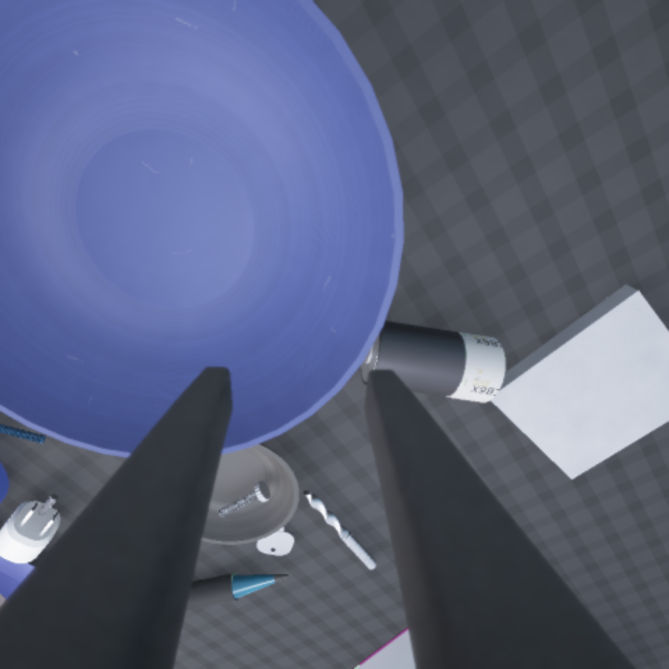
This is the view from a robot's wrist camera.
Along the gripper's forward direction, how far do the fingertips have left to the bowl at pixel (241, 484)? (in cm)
10.0
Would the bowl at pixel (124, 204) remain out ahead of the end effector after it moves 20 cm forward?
no
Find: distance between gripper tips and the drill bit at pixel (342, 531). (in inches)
8.4
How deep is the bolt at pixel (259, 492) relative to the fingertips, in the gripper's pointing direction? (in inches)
3.5
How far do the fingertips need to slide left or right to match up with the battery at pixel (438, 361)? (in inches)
2.5 to the right
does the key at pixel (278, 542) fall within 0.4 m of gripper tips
yes
